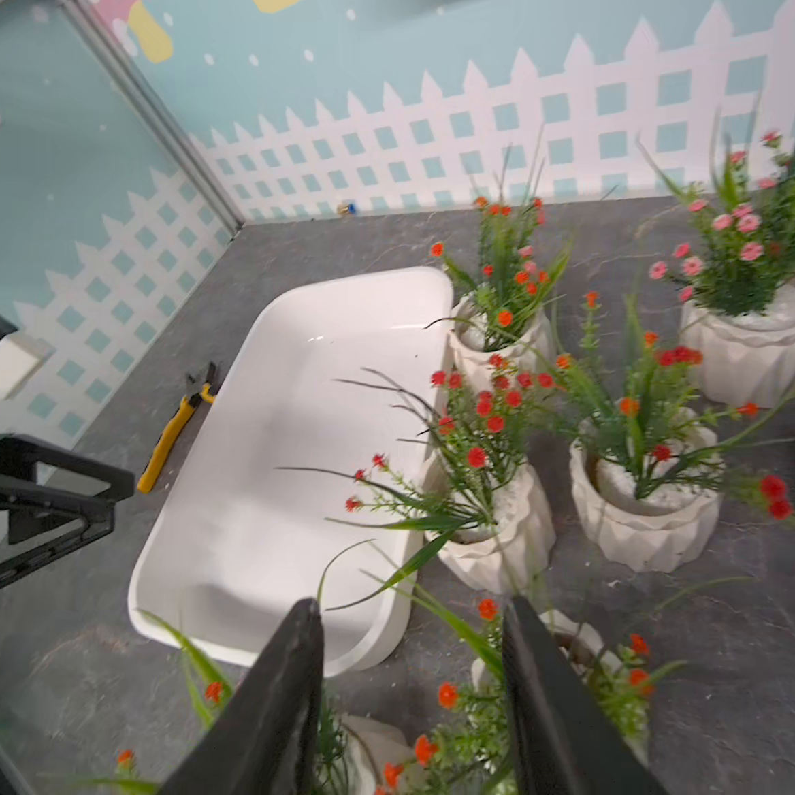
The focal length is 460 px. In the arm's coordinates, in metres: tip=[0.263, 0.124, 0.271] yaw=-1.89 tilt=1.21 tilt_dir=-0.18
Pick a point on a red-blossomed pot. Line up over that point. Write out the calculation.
Red-blossomed pot: at (754, 365)
Going straight down, the gripper lands at: (568, 752)
Error right in the image ≈ 0.171 m
Error up in the image ≈ 0.190 m
Image right, in the arm's axes = (cos(yaw), sin(yaw)) = (cos(-1.89), sin(-1.89)) = (-0.314, -0.949)
Image up, in the arm's axes = (-sin(yaw), cos(yaw)) = (0.949, -0.314)
Move = error right · image right + error up · image up = 0.171 · (-0.314, -0.949) + 0.190 · (0.949, -0.314) = (0.127, -0.222) m
Target = tip + move = (0.263, 0.124) + (0.127, -0.222) = (0.390, -0.098) m
Distance to move = √(0.127² + (-0.222)²) = 0.256 m
Lined up before moving (within 0.02 m)? 0.256 ≥ 0.02, so no
